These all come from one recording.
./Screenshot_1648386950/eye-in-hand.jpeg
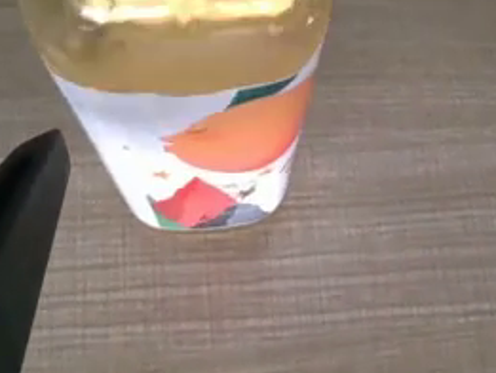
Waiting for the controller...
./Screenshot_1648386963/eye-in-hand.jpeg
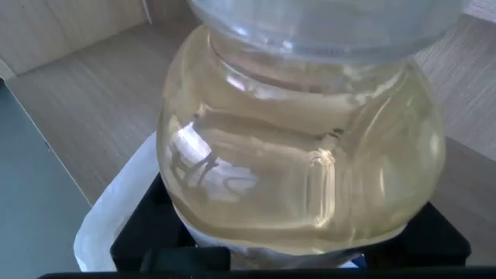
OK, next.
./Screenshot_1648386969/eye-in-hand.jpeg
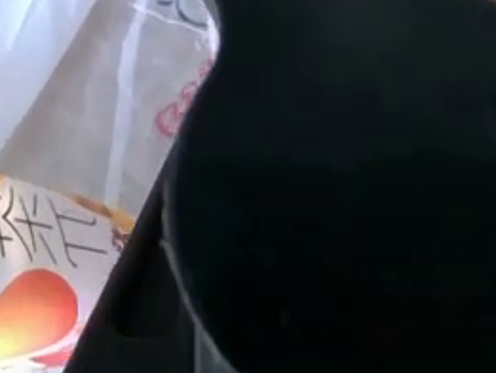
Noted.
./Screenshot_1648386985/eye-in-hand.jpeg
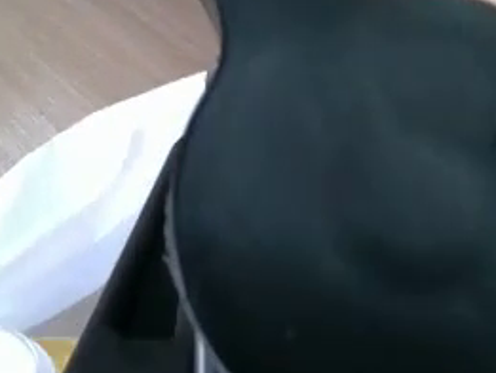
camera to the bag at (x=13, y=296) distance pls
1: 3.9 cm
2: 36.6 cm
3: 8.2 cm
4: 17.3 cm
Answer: 2: 36.6 cm
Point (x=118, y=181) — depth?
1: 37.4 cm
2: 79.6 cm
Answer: 1: 37.4 cm
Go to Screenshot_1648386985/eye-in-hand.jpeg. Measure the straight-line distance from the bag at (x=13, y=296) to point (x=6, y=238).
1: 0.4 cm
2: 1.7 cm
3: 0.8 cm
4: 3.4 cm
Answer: 4: 3.4 cm
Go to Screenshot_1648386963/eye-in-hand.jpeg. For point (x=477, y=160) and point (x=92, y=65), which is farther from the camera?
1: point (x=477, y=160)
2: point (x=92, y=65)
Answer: 2: point (x=92, y=65)
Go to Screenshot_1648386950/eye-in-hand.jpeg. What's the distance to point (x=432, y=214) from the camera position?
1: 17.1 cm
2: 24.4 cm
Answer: 2: 24.4 cm
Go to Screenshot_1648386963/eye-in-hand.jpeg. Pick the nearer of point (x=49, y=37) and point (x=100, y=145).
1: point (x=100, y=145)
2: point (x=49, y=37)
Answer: 1: point (x=100, y=145)
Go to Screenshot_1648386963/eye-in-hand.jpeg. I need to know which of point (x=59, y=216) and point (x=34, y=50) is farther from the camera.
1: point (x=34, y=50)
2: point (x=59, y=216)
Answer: 2: point (x=59, y=216)
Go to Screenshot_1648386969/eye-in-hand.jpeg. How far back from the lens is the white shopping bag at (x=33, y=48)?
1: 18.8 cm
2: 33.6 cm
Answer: 2: 33.6 cm
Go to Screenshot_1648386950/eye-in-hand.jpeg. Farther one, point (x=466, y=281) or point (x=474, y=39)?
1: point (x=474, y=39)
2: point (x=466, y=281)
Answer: 1: point (x=474, y=39)
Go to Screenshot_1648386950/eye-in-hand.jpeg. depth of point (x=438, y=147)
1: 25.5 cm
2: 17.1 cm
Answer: 1: 25.5 cm
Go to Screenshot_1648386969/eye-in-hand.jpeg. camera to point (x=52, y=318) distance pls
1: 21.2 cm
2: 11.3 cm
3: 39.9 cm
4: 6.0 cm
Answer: 1: 21.2 cm
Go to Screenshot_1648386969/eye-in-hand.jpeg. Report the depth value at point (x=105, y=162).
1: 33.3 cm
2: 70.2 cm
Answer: 1: 33.3 cm
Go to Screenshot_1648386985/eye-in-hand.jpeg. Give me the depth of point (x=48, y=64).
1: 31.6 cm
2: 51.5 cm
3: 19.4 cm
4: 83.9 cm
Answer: 2: 51.5 cm
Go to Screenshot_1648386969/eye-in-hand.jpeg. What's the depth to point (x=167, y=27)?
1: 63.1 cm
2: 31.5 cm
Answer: 2: 31.5 cm
